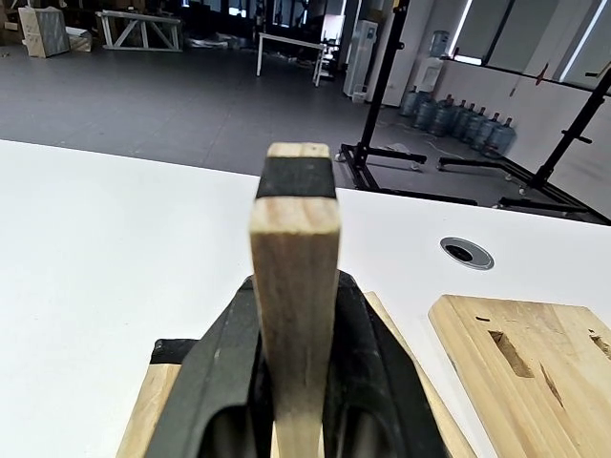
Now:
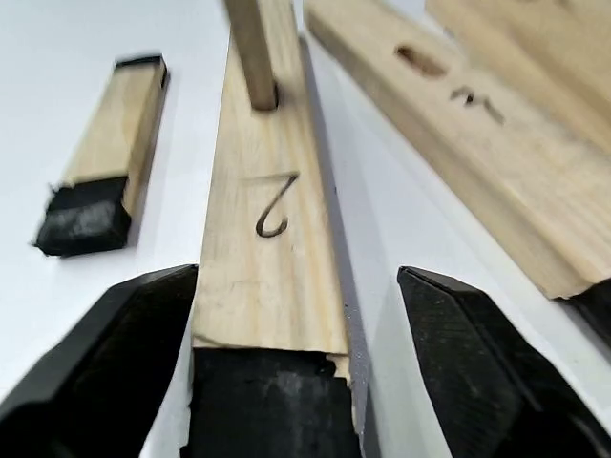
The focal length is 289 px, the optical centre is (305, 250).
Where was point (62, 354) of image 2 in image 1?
on the gripper
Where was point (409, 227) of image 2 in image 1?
out of view
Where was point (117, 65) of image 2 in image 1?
[155, 348]
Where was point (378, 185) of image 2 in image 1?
out of view
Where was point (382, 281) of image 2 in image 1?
out of view
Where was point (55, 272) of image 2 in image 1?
out of view
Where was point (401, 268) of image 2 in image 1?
out of view
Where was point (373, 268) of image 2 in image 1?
out of view
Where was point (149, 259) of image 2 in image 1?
out of view
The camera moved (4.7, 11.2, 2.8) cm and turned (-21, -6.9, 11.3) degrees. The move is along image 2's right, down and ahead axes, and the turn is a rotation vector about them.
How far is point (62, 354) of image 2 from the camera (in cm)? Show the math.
In image 1: it moves with the camera, so can't triangulate
Estimated depth ~ 5.3 cm
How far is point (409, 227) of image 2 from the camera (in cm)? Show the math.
In image 1: out of view, so can't triangulate
Estimated depth ~ 11.6 cm
